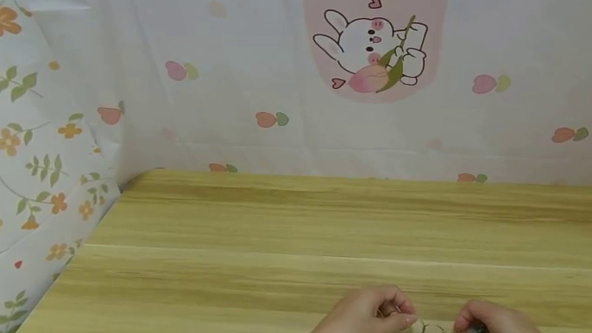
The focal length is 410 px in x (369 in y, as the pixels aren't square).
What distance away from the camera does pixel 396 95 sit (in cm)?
55.7

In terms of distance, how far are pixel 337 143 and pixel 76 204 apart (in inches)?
15.23

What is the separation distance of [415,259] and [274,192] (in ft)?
0.856

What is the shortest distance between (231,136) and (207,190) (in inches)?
4.33

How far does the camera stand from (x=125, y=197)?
0.706m

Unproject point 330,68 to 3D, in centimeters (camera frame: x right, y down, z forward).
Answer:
(4.8, -14.8, 54.5)

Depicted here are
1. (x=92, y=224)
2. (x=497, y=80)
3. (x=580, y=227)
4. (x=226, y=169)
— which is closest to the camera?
(x=497, y=80)

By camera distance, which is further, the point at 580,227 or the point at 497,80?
the point at 580,227

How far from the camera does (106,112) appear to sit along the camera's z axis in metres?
0.601

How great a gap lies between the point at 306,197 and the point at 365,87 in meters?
0.225

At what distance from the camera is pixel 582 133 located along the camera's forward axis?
0.541 meters

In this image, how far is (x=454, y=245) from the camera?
0.561 m

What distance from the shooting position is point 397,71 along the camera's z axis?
53.0cm

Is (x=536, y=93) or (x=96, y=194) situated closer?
(x=536, y=93)

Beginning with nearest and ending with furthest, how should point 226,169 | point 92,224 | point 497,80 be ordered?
point 497,80 < point 92,224 < point 226,169

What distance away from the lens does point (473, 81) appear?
20.14 inches

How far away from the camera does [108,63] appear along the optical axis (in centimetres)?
56.8

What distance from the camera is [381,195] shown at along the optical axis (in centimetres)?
65.4

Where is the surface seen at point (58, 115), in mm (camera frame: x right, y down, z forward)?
(-305, -75, 576)

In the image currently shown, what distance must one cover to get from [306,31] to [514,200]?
1.422ft

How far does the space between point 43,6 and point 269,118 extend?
300 millimetres

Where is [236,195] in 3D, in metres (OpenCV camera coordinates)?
(-0.095, 0.052, 0.690)
